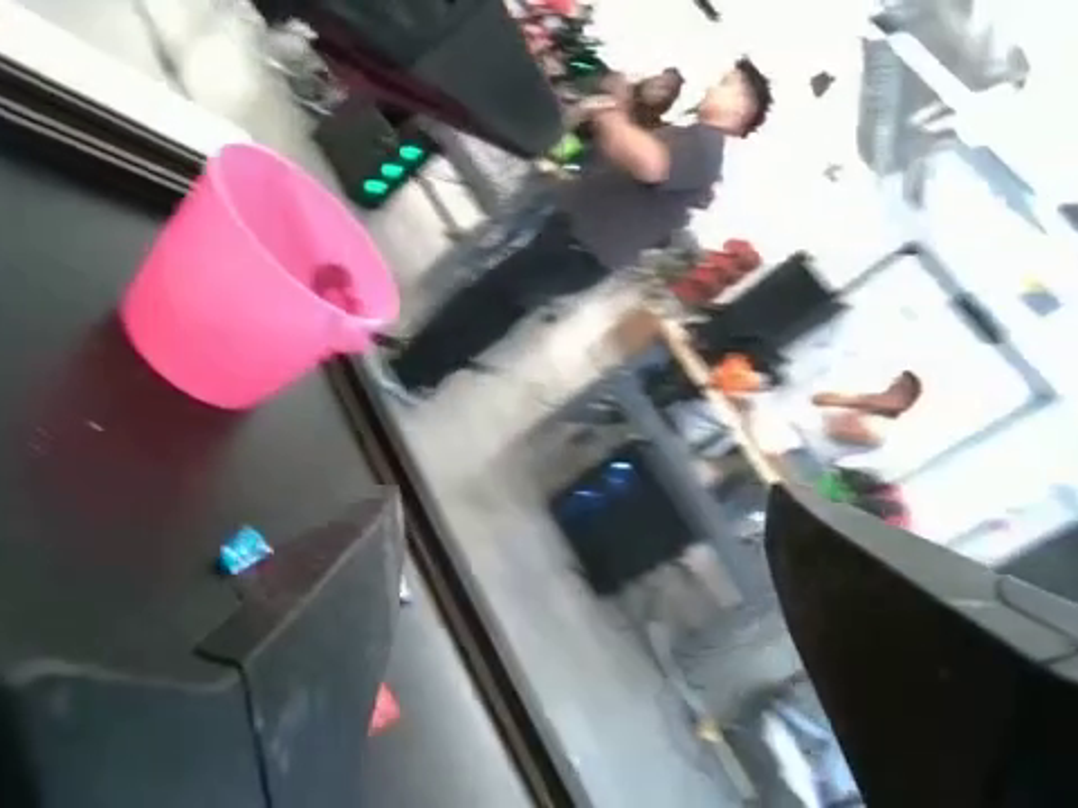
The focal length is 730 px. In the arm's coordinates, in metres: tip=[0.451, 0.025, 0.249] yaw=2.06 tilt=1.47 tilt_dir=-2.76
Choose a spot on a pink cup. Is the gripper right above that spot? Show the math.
Pink cup: at (250, 281)
Going straight down, the gripper lands: below the picture
Error right in the picture ≈ -0.055 m
Error up in the picture ≈ 0.299 m
Picture right, in the arm's axes = (cos(yaw), sin(yaw)) = (cos(2.06), sin(2.06)) = (-0.470, 0.883)
Picture up, in the arm's axes = (-sin(yaw), cos(yaw)) = (-0.883, -0.470)
Move = error right × picture right + error up × picture up = -0.055 × (-0.470, 0.883) + 0.299 × (-0.883, -0.470) = (-0.238, -0.189) m
Goal = tip + move = (0.451, 0.025) + (-0.238, -0.189) = (0.213, -0.164) m
Length of the move = √((-0.238)² + (-0.189)²) = 0.304 m
Lined up (within 0.02 m)? 0.304 ≥ 0.02, so no
